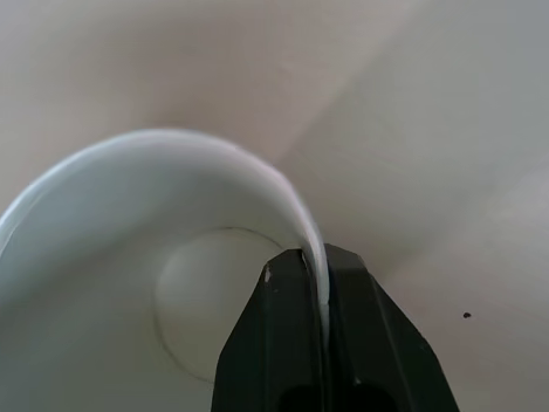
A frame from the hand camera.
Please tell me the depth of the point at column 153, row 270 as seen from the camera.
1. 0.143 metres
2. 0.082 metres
1. 0.143 metres
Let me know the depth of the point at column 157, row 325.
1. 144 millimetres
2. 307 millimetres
1. 144 millimetres
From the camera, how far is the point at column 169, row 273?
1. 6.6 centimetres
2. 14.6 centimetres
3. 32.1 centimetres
2. 14.6 centimetres
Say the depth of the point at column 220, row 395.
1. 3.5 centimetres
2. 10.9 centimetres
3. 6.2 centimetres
3. 6.2 centimetres
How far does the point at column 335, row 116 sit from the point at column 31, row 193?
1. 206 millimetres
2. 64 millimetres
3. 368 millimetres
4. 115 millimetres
4. 115 millimetres
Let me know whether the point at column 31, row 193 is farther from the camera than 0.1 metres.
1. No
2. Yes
1. No
